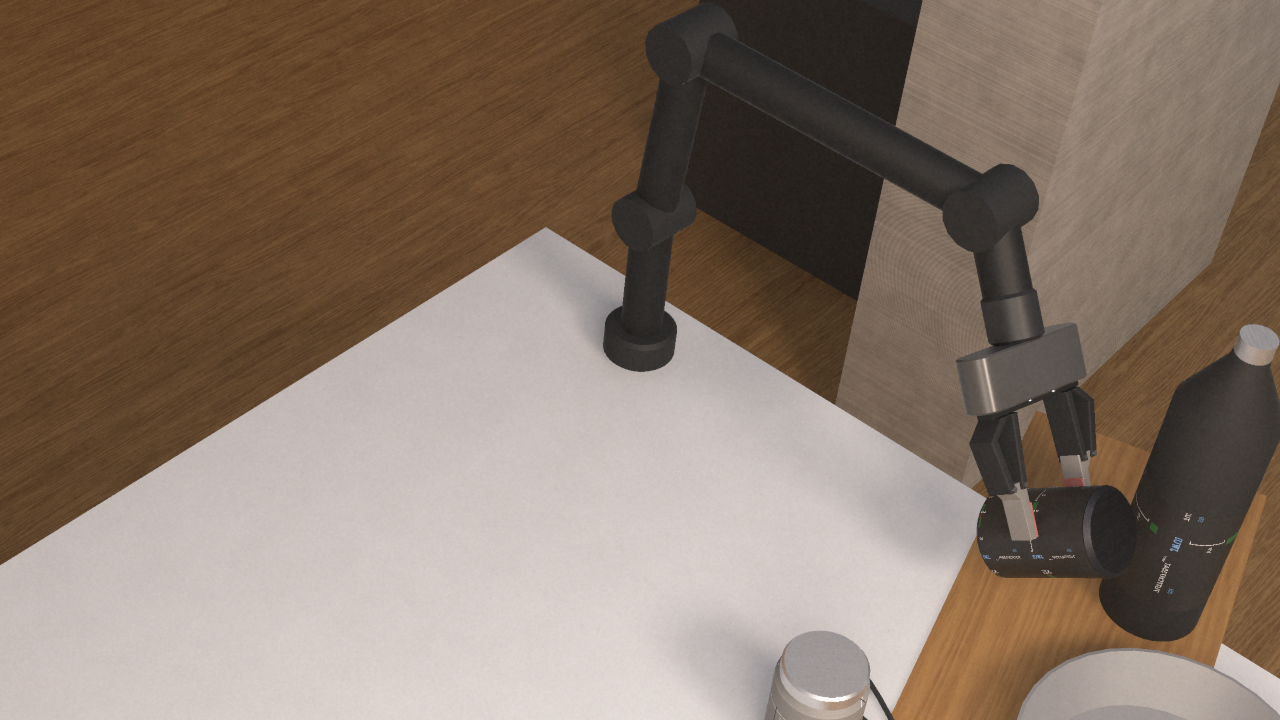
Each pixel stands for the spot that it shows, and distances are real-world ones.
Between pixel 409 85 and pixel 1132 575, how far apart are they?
8.018ft

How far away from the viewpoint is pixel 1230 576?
162.4 centimetres

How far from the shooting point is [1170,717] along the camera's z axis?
1.494 m

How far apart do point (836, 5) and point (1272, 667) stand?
1250mm

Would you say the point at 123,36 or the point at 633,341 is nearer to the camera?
the point at 633,341

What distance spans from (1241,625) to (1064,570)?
1478mm

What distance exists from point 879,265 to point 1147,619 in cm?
129.5

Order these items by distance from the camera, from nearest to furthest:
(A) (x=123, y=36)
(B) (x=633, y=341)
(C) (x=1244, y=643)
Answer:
(B) (x=633, y=341), (C) (x=1244, y=643), (A) (x=123, y=36)

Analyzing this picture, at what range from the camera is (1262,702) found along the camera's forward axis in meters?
1.461

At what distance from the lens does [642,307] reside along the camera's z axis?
5.647ft

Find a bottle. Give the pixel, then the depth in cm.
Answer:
(1198,490), 144.1 cm

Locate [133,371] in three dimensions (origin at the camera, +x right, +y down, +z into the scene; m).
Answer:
(-0.837, 0.019, 2.996)

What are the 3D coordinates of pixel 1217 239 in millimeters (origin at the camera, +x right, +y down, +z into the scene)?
(1088, -227, 3413)

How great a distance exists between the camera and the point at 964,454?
285.8 cm

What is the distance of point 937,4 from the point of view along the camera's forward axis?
2479 millimetres

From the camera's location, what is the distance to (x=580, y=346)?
5.847 feet

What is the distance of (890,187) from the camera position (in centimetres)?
269.4

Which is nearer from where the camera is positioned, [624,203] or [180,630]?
[180,630]
